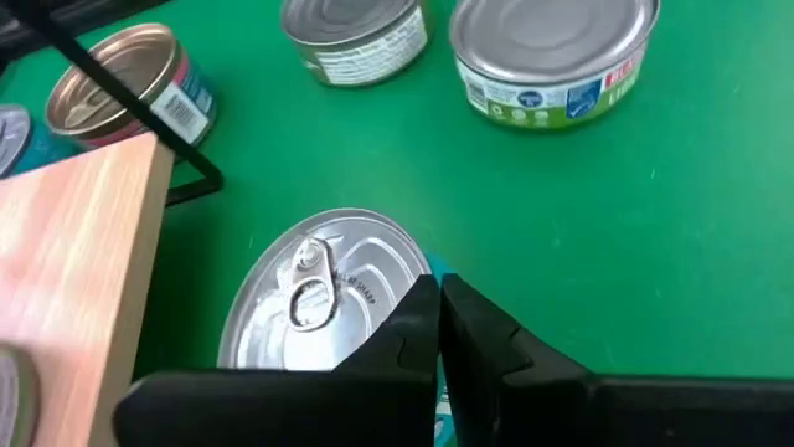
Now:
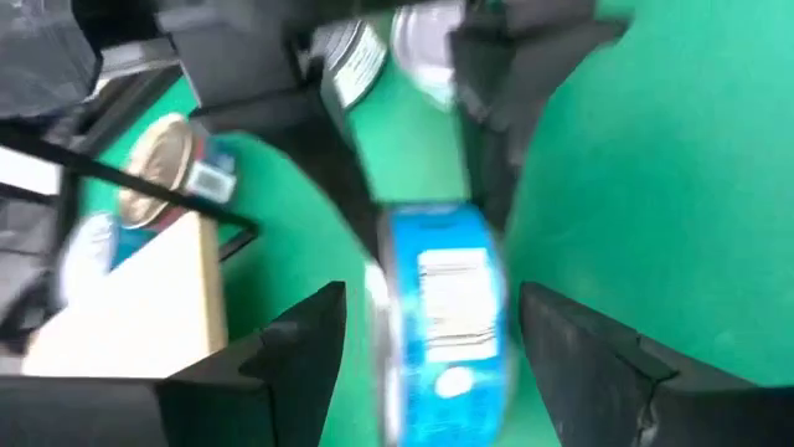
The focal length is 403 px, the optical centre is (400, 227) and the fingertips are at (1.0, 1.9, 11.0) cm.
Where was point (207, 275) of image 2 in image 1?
[148, 198]
